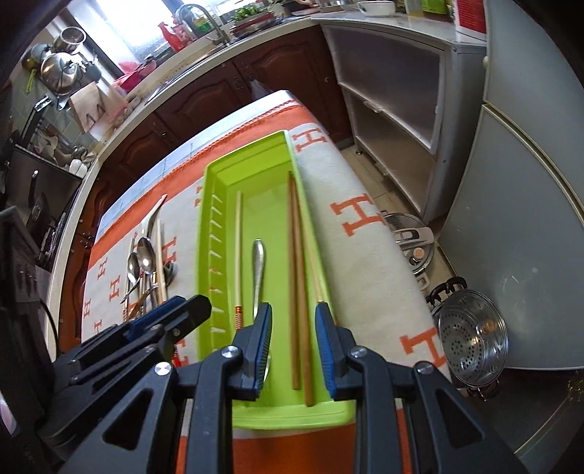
Need depth of the point at 311,271 from the camera.
Roughly 20.7 cm
How far is the point at 303,100 from me, looking through this camera?
Roughly 82.1 cm
depth from camera for the point at 369,87
Roughly 56.5 cm
Which has more distance from the camera: the point at 364,117 or the point at 368,72?
The point at 364,117
